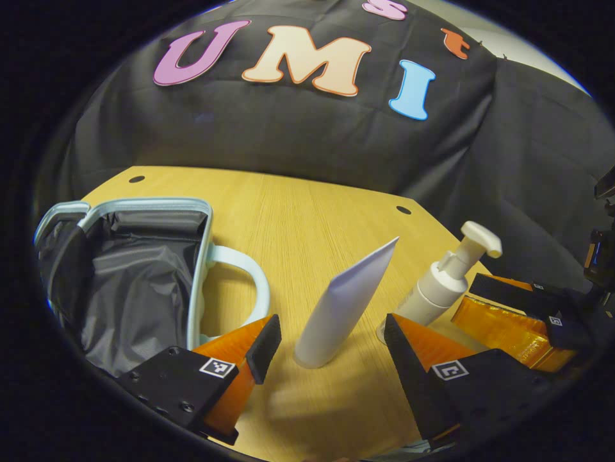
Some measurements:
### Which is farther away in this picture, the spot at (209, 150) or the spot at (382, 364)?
the spot at (209, 150)

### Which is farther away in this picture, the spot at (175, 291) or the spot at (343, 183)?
the spot at (343, 183)

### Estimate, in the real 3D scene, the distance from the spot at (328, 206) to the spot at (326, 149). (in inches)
about 8.9 inches

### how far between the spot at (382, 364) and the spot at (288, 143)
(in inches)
about 24.5 inches

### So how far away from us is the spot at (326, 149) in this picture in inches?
about 23.0 inches

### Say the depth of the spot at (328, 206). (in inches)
about 20.1 inches

